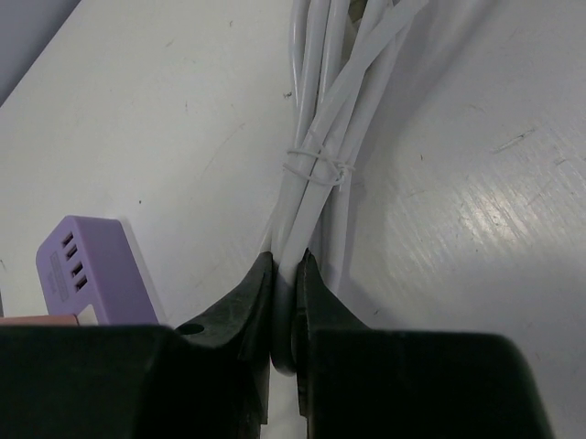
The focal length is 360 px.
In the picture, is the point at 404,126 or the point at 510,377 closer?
the point at 510,377

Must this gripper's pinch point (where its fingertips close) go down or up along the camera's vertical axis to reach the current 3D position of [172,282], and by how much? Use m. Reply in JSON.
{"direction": "down", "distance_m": 0.020}

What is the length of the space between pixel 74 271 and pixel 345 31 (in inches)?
7.76

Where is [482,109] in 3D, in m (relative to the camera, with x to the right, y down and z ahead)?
(0.073, -0.043, 0.143)

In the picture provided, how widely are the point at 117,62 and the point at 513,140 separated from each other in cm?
26.7

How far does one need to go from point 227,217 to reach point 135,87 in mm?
131

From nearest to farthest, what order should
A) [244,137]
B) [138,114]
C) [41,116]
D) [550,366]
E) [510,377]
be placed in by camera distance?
[510,377] < [550,366] < [244,137] < [138,114] < [41,116]

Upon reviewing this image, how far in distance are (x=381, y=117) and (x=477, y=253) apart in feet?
0.235

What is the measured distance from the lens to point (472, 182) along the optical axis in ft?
0.466

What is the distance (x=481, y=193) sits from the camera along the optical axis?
14.0 centimetres

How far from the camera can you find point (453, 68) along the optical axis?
150 mm

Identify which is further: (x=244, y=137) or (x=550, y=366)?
(x=244, y=137)

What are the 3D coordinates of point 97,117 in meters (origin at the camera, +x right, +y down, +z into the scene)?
(-0.153, -0.076, 0.270)

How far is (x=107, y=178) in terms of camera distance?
25.4 cm

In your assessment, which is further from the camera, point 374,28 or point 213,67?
point 213,67

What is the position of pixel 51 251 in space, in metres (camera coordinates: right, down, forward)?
(-0.154, 0.021, 0.222)

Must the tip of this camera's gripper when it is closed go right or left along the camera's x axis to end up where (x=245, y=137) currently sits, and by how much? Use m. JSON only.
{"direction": "left", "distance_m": 0.025}

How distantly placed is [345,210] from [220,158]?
8.8 cm

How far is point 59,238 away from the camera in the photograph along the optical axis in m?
0.219

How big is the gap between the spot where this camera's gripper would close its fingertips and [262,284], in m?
0.042

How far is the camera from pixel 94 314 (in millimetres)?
195

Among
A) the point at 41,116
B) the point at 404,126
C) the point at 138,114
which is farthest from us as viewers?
the point at 41,116

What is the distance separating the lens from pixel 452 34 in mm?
152

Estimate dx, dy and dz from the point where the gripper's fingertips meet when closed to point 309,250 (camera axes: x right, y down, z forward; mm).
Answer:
(9, -5, 0)

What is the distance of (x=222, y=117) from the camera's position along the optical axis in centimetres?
20.9

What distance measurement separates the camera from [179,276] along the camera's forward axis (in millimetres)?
210
